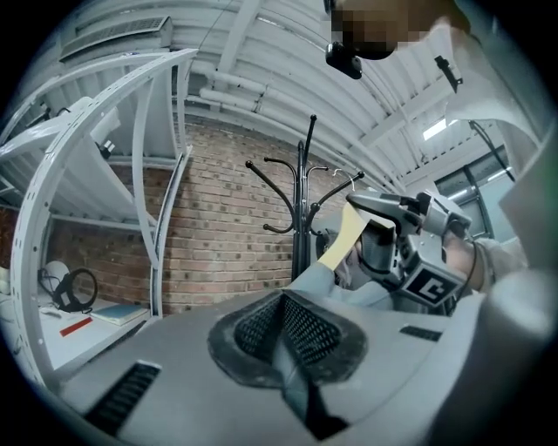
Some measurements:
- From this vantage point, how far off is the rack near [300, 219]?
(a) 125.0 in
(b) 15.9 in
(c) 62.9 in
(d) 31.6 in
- b
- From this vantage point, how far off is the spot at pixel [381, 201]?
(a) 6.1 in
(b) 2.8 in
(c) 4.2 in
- a
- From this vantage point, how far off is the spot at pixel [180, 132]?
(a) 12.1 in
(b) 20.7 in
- b
